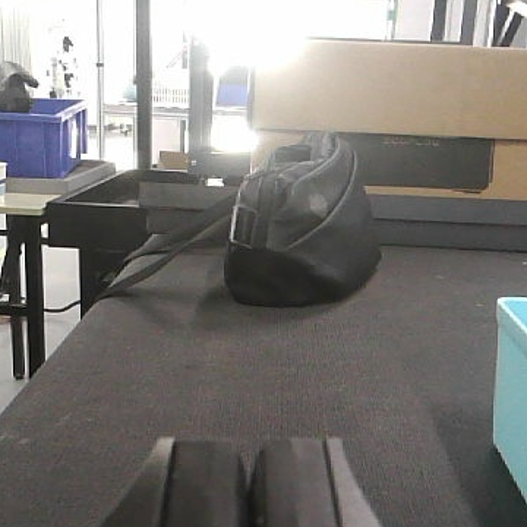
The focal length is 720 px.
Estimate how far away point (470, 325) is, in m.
0.717
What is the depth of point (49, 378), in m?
0.588
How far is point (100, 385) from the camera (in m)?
0.571
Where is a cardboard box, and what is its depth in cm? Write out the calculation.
Location: (438, 120)
Endpoints: (407, 192), (415, 44)
Span in pixels = √((415 - 407)² + (192 - 44)²) = 148 px
True span ≈ 21.1 cm
Depth = focal length · true span / span in pixels = 720 · 21.1 / 148 = 102.6 cm
